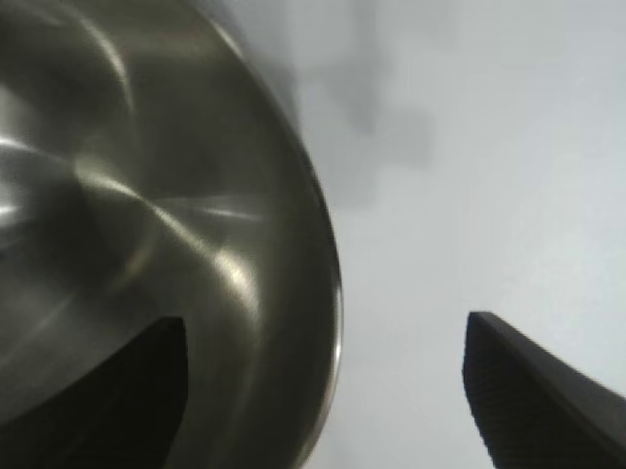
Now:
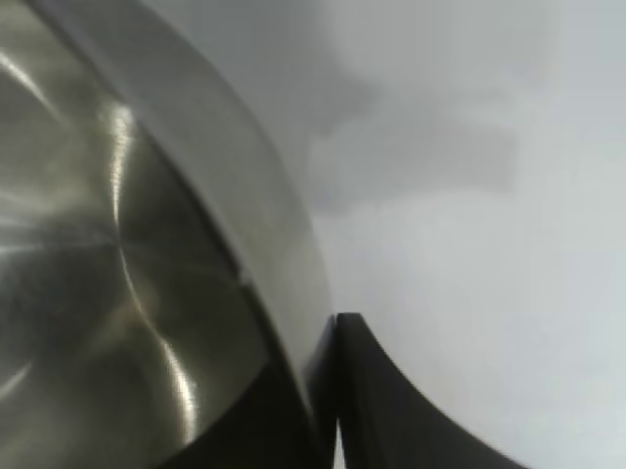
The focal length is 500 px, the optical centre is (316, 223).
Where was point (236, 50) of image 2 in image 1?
out of view
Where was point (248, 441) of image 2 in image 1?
on the gripper
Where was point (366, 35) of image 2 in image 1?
out of view
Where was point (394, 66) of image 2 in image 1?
out of view
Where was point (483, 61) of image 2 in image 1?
out of view
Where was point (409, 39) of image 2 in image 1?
out of view
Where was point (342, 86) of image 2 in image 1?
out of view
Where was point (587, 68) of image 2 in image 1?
out of view
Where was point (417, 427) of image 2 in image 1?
on the gripper
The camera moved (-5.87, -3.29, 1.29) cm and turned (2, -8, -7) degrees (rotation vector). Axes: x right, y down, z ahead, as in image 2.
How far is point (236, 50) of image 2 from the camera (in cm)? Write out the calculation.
Same point in image 1: out of view, so can't triangulate
Depth ≈ 17.7 cm
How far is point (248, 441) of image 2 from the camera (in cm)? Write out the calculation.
Same point in image 1: it moves with the camera, so can't triangulate
Depth ≈ 6.9 cm
